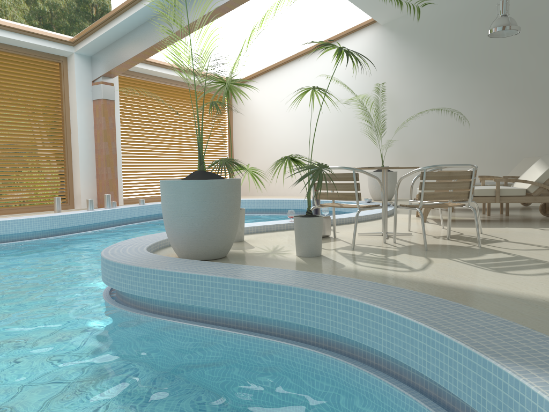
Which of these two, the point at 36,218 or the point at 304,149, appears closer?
the point at 36,218

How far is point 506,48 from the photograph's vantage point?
32.9 feet

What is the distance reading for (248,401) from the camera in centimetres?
199

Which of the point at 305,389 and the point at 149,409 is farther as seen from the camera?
the point at 305,389

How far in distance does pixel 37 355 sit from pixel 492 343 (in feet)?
7.31

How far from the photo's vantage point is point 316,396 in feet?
6.65

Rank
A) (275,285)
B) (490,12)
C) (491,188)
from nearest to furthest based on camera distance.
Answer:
(275,285)
(491,188)
(490,12)

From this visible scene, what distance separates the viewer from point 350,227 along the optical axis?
19.1 feet

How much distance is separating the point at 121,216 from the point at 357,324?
717 centimetres

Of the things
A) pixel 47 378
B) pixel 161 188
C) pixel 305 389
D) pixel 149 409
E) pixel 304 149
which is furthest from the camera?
pixel 304 149

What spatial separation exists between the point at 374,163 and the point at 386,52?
2669 mm

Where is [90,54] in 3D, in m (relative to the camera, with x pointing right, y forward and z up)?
(-3.66, 9.49, 3.01)

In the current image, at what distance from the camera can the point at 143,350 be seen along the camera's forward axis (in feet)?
8.50

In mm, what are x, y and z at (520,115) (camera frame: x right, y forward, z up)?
(5154, 9969, 1905)

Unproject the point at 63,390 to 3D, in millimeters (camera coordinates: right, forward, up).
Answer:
(-942, 2124, -823)

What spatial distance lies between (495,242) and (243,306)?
9.17 feet

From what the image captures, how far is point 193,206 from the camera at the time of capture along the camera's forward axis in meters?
3.61

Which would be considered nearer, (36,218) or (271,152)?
(36,218)

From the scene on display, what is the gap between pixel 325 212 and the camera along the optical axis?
6.30 meters

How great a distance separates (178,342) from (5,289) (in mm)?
2174

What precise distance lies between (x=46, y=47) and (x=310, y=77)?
6.36 meters

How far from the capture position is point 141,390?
211 cm

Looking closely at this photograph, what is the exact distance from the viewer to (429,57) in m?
10.9
